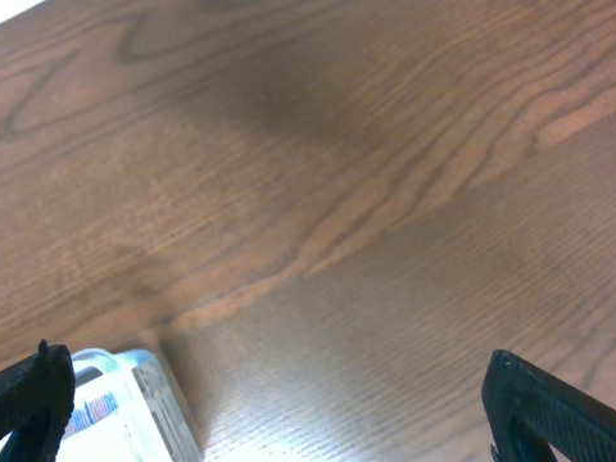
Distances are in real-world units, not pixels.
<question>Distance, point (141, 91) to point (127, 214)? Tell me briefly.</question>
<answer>About 4.5 inches, straight-line.</answer>
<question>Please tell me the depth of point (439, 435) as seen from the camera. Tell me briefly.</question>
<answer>13.1 inches or so.</answer>
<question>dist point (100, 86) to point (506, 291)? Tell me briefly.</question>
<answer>Best guess: 15.5 inches.</answer>
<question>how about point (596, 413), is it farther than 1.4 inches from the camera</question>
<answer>Yep.</answer>
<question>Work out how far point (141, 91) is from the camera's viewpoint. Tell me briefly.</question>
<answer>Looks like 14.4 inches.</answer>
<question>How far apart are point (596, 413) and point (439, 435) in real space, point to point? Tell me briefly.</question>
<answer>Close to 11.8 inches.</answer>
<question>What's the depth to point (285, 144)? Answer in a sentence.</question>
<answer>It's roughly 14.2 inches from the lens.</answer>
